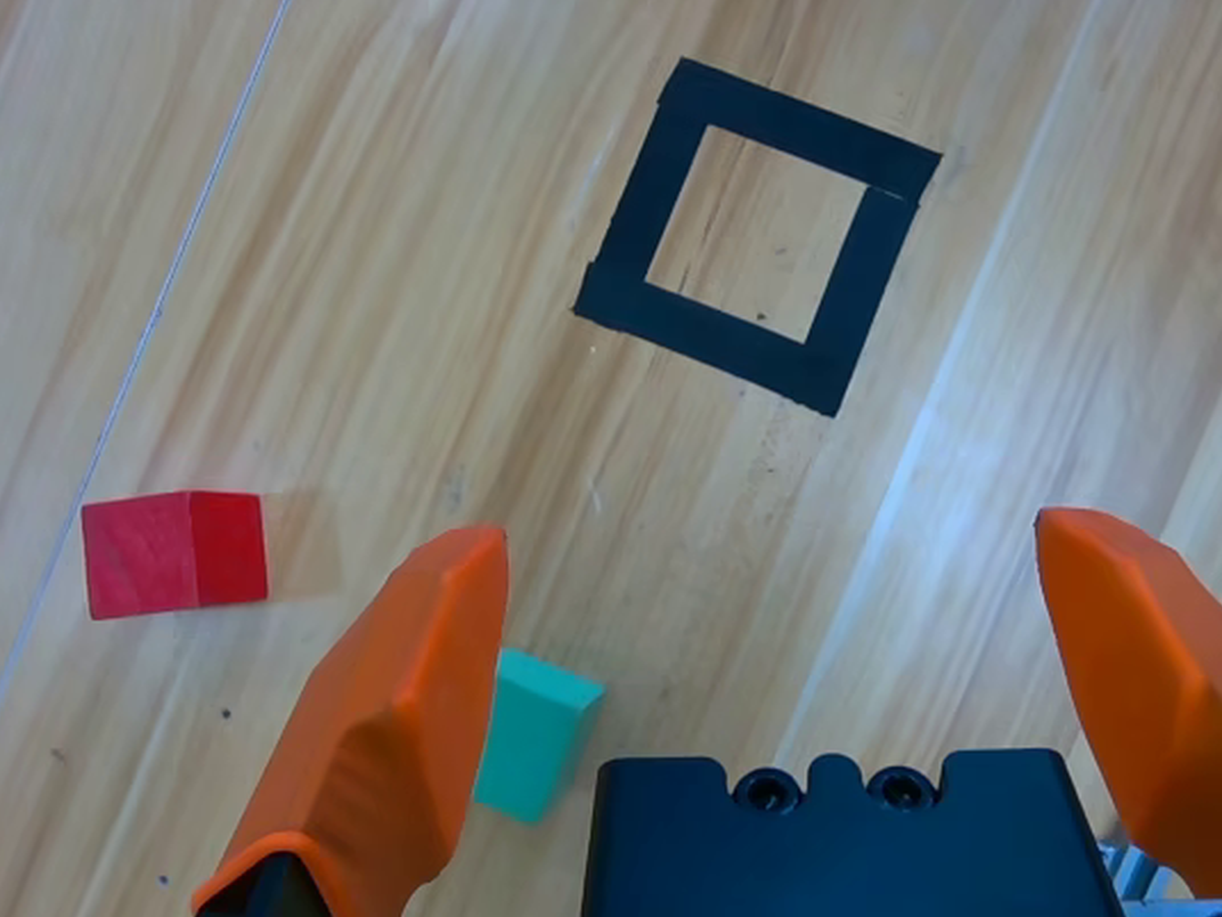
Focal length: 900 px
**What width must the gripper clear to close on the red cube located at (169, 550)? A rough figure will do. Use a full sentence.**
The true width of the red cube located at (169, 550) is 39 mm.

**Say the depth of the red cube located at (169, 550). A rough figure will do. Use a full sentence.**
The estimated depth of the red cube located at (169, 550) from the camera is 300 mm.

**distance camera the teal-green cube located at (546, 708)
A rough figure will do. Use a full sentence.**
By my estimate, the teal-green cube located at (546, 708) is 282 mm from the camera.

